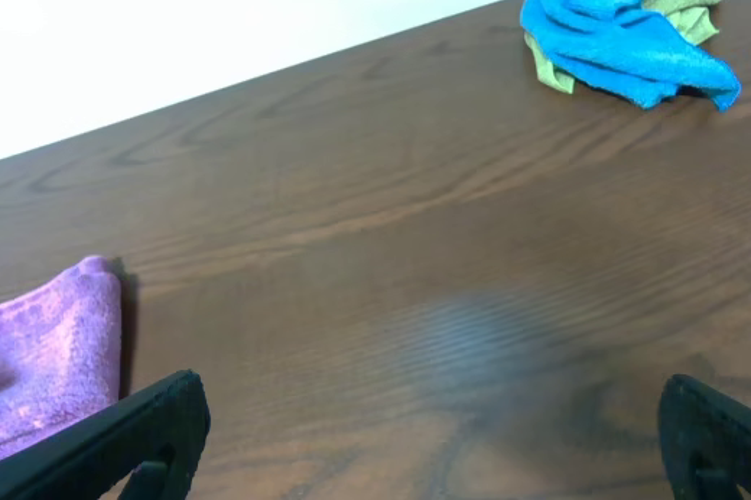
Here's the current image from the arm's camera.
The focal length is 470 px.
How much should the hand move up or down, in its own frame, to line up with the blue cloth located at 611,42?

2.2 in up

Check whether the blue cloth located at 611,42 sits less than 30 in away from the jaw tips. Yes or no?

yes

